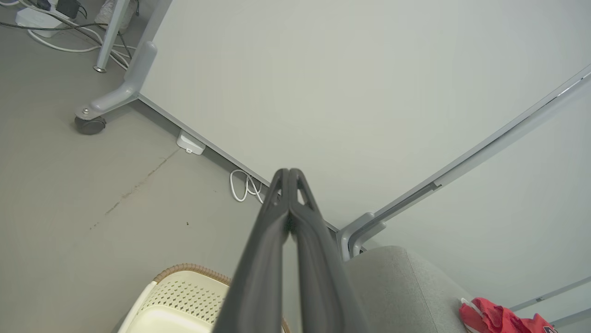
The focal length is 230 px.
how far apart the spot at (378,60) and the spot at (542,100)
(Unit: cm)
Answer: 52.7 cm
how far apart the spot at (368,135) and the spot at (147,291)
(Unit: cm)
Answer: 68.6 cm
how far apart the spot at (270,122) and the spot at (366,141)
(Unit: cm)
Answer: 33.0 cm
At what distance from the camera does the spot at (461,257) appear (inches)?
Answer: 41.4 in
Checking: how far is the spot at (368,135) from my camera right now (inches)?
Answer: 29.6 in
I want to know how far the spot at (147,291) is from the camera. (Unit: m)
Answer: 0.317 m
